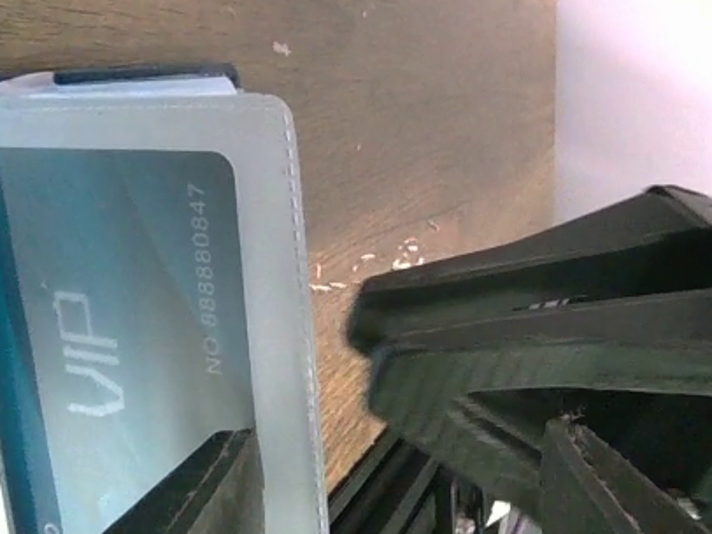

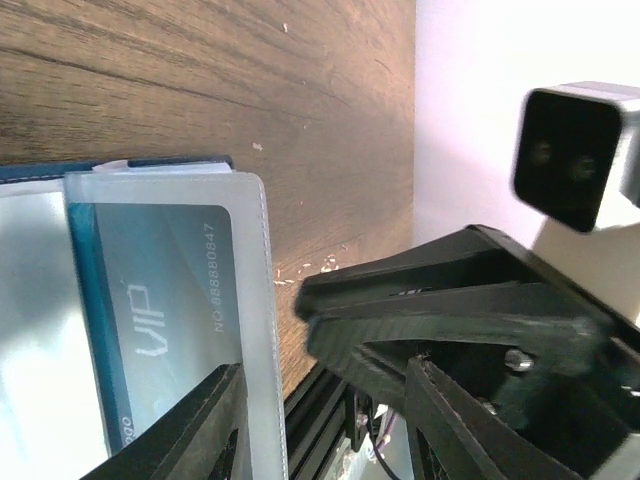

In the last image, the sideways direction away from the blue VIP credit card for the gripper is right.
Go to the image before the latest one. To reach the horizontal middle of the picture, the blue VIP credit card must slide right.
